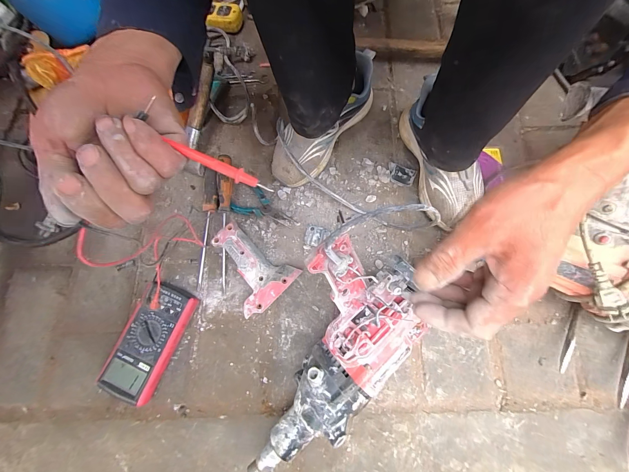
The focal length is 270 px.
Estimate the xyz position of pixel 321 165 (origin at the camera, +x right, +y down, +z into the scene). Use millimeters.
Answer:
(14, -138, 528)

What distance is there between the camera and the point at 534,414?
421 millimetres

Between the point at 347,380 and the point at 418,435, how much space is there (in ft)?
0.622

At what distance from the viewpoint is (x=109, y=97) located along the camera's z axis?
195 mm

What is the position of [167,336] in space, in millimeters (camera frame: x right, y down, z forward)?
(-243, 166, 444)

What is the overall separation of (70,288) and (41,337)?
0.308 feet

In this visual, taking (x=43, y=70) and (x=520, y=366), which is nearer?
(x=520, y=366)

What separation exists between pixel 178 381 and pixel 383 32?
879mm

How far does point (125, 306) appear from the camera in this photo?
49.7 centimetres

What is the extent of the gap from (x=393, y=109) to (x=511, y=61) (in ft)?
1.175

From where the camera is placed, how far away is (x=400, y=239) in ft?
1.638

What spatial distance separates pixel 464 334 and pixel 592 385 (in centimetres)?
42.4

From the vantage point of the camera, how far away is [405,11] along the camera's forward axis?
0.678 meters

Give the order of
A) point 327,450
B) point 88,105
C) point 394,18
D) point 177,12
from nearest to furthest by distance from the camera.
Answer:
1. point 88,105
2. point 177,12
3. point 327,450
4. point 394,18

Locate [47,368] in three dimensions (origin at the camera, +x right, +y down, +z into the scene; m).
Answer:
(-0.481, 0.239, 0.485)

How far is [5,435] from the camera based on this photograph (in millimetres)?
467

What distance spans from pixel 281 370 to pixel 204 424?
5.95 inches

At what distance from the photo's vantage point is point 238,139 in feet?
1.899

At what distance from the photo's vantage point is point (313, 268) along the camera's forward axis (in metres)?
0.286

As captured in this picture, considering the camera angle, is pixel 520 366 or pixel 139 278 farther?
pixel 139 278

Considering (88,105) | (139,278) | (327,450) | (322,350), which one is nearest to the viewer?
(88,105)

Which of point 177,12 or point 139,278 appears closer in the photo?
point 177,12

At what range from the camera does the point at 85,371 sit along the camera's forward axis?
0.475 metres
